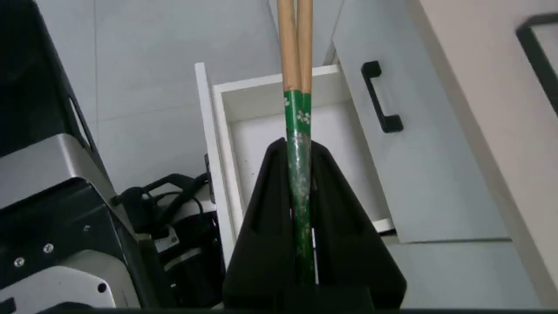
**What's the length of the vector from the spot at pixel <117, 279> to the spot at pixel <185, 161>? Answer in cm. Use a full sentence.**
The distance separating the spot at pixel <117, 279> and the spot at pixel <185, 161> is roughly 79.6 centimeters.

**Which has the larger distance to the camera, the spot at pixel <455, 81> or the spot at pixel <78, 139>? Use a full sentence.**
Of the pair the spot at pixel <455, 81> and the spot at pixel <78, 139>, the one farther out is the spot at pixel <78, 139>.

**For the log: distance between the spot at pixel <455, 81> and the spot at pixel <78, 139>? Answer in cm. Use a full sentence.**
Taking depth into account, the spot at pixel <455, 81> and the spot at pixel <78, 139> are 35.5 centimeters apart.

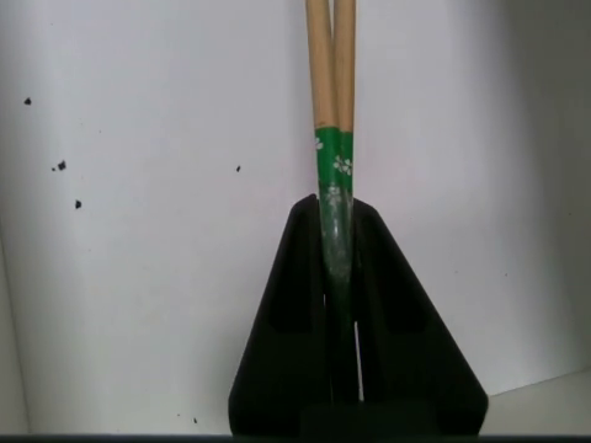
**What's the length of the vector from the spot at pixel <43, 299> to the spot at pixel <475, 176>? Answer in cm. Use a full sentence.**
The distance separating the spot at pixel <43, 299> and the spot at pixel <475, 176> is roughly 22.1 centimeters.

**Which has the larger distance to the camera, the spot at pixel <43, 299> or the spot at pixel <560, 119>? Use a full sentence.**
Of the pair the spot at pixel <43, 299> and the spot at pixel <560, 119>, the one farther out is the spot at pixel <560, 119>.

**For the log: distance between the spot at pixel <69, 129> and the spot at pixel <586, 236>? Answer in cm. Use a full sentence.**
Taking depth into account, the spot at pixel <69, 129> and the spot at pixel <586, 236> are 27.1 centimeters apart.

